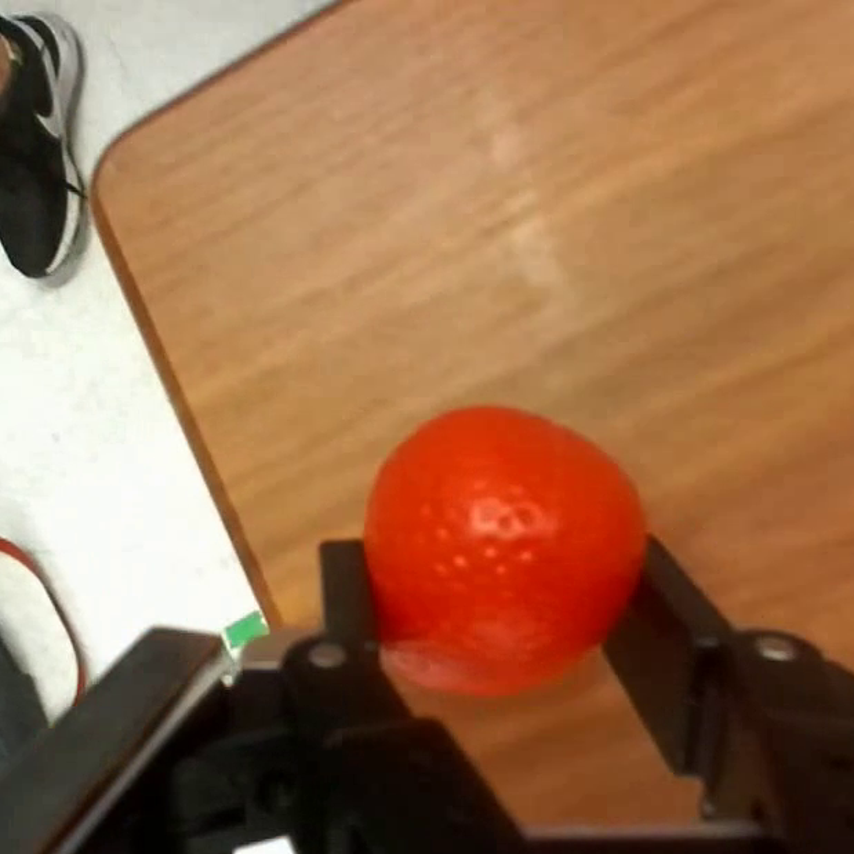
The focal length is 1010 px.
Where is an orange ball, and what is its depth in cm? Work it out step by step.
Location: (507, 519)
Opposite edges: (479, 694), (524, 413)
Apparent size = sqrt((524 - 479)^2 + (694 - 413)^2) = 285 px
Actual size ≈ 4.3 cm
Depth = focal length * actual size / apparent size = 1010 * 4.3 / 285 = 15.2 cm
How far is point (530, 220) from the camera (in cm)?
19.7
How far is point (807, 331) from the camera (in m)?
0.187
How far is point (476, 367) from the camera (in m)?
0.201
